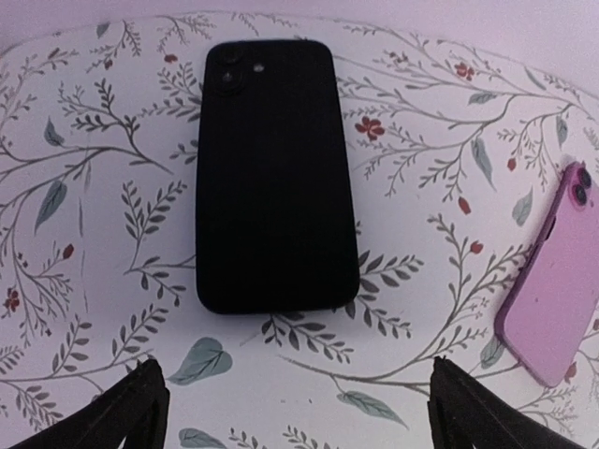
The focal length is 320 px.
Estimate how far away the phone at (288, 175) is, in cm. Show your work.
Physical size ≈ 7.1 cm
Edges: (198, 178), (348, 174)
Apparent size = √((348 − 198)² + (178 − 174)²) = 150 px
Distance = focal length × physical size / apparent size = 320 × 7.1 / 150 = 15.1 cm
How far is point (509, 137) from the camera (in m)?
0.170
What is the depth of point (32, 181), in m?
0.142
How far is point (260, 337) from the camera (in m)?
0.134
